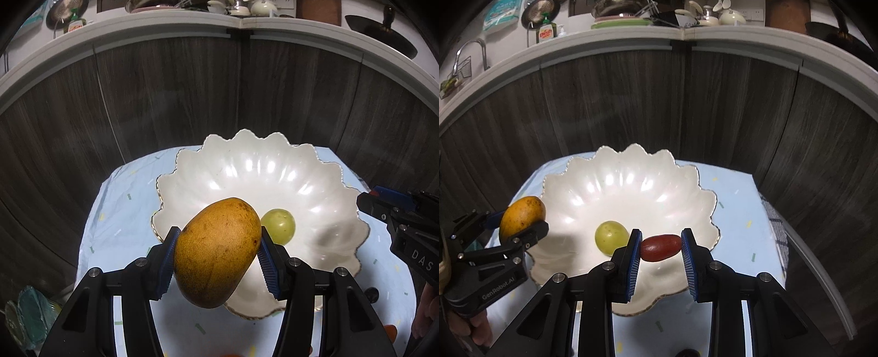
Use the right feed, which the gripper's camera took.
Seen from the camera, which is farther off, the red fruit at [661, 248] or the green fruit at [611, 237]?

green fruit

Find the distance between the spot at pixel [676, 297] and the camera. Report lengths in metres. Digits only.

0.186

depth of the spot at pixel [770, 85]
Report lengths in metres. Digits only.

0.236

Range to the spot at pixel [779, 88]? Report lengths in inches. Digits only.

8.8

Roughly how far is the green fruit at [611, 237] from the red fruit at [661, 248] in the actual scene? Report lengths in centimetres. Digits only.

11.7

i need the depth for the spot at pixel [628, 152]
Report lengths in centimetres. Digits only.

31.1

